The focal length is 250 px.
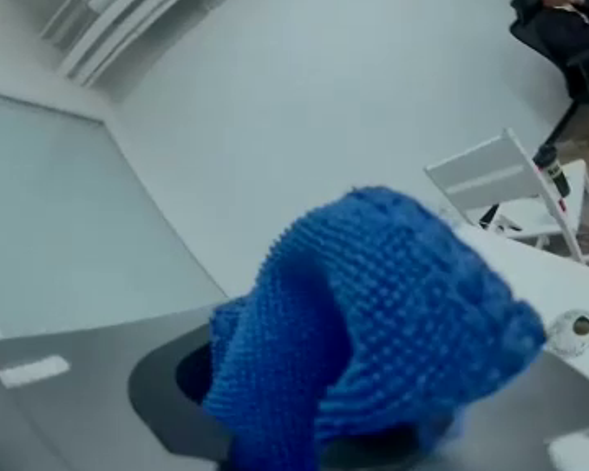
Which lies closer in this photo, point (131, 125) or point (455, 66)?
point (455, 66)

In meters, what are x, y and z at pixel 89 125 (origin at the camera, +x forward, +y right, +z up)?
(1.203, -1.325, 0.622)

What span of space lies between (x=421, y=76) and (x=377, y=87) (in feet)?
1.12

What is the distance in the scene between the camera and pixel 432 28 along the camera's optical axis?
1.20 metres

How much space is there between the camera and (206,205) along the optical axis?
1551 mm

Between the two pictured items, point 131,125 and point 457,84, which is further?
point 131,125

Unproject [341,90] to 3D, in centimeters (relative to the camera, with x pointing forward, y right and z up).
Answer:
(136.7, 30.0, 91.2)

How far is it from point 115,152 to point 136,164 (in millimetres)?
174

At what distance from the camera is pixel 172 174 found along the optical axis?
5.031ft

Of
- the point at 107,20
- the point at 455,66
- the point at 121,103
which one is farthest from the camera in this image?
the point at 121,103

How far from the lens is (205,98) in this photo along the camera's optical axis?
4.714ft

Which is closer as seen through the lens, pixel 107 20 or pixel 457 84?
pixel 107 20

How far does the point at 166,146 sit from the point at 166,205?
15.96 inches

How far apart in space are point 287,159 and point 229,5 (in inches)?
50.44

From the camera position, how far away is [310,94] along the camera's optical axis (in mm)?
1386

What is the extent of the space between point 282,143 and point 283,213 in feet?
1.46

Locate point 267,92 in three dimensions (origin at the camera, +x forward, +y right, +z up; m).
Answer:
(1.401, -0.184, 0.912)

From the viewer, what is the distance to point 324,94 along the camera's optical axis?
1.38m

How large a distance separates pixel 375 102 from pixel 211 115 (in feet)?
3.58

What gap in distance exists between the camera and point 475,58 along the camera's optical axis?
1.23 metres

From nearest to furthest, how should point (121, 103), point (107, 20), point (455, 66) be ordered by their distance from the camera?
point (107, 20) < point (455, 66) < point (121, 103)

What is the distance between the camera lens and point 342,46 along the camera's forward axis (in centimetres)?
129.6

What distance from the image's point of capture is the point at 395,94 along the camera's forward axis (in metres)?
1.35
